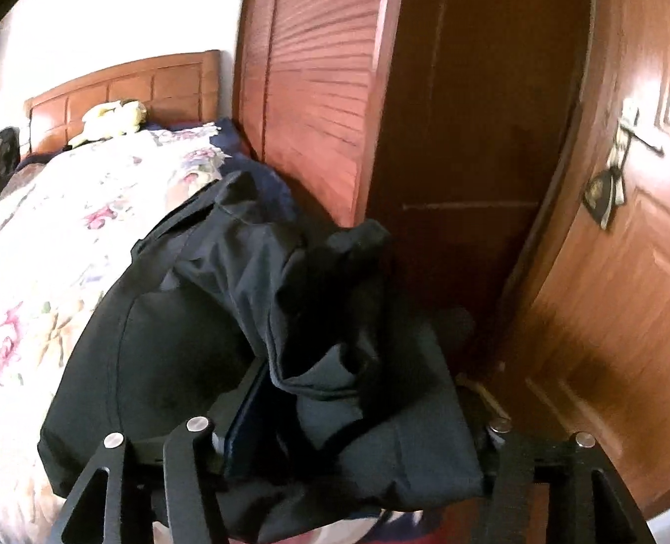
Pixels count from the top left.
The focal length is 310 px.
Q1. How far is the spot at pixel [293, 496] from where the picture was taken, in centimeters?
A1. 8.1 cm

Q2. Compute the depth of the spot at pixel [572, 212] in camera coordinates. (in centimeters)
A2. 55.8 cm

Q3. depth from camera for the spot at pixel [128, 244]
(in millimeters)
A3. 427 mm

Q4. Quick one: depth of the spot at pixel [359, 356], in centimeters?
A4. 8.5 cm

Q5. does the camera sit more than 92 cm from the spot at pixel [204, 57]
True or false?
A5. true

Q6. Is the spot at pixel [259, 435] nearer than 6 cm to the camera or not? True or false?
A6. false

